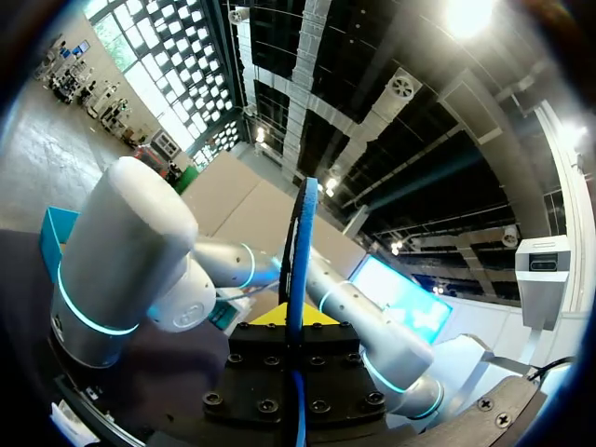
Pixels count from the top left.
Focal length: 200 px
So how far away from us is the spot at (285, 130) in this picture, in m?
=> Around 7.88 m
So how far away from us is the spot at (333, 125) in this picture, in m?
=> Around 5.76 m
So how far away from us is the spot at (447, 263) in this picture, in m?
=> Around 6.82 m
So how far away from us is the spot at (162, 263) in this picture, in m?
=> Around 0.11 m
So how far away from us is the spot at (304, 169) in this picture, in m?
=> Around 9.14 m
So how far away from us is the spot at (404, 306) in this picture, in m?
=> Around 1.49 m
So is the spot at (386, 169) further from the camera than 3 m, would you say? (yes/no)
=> Yes
